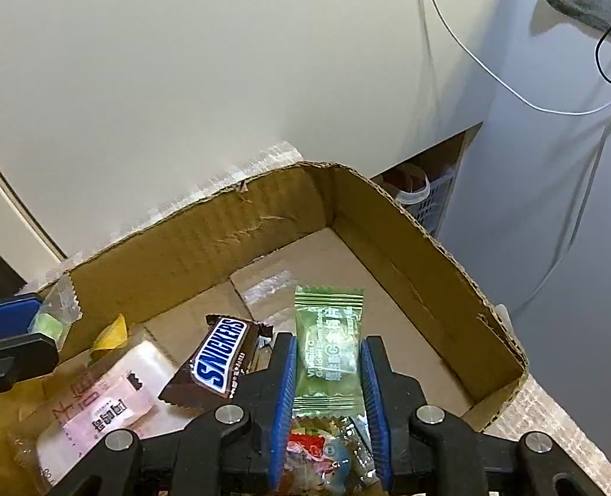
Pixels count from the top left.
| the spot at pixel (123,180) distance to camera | 0.263 metres. |
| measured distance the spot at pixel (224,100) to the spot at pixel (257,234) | 0.126 metres. |
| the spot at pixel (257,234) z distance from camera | 0.226 metres. |
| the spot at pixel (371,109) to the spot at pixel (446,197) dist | 0.395 metres. |
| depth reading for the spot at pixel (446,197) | 0.705 metres. |
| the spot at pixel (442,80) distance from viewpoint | 0.407 metres. |
